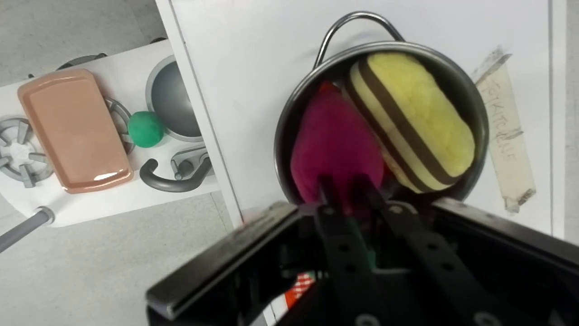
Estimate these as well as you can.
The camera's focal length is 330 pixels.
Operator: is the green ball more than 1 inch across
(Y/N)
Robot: Y
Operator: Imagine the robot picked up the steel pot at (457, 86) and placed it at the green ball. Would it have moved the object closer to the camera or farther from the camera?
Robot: farther
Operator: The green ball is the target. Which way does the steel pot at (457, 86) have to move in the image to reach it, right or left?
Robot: left
